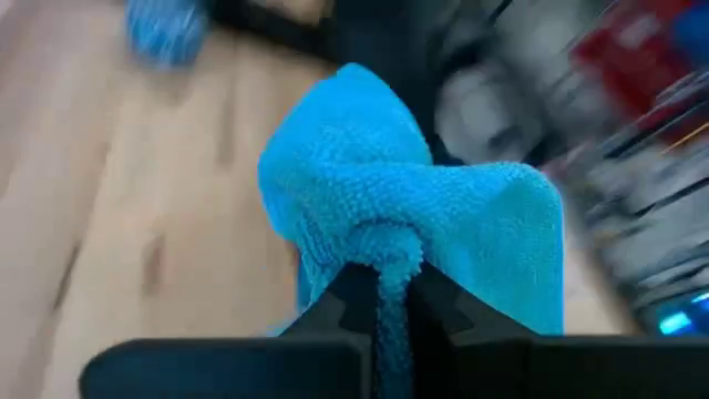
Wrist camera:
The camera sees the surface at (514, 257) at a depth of 11.0 centimetres.
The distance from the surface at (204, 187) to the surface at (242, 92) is 15.1 centimetres.
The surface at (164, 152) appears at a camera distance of 30.2 centimetres.
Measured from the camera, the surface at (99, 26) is 35.2 centimetres away.
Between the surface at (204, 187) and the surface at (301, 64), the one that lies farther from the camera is the surface at (301, 64).
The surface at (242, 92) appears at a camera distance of 40.3 centimetres.
